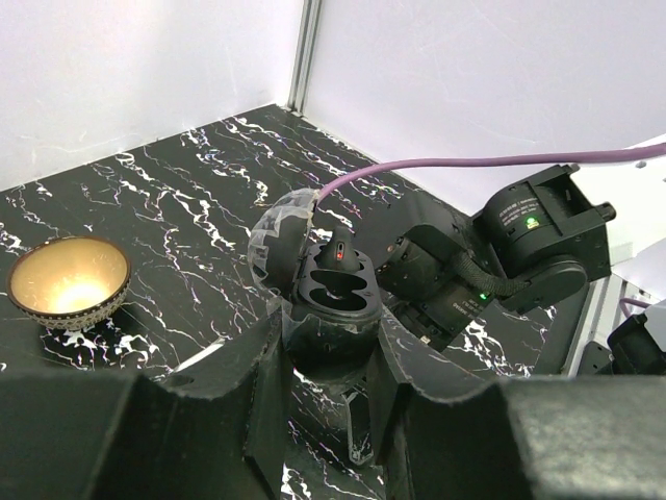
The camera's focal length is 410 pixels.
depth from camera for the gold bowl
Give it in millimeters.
449
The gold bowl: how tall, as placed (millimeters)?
61
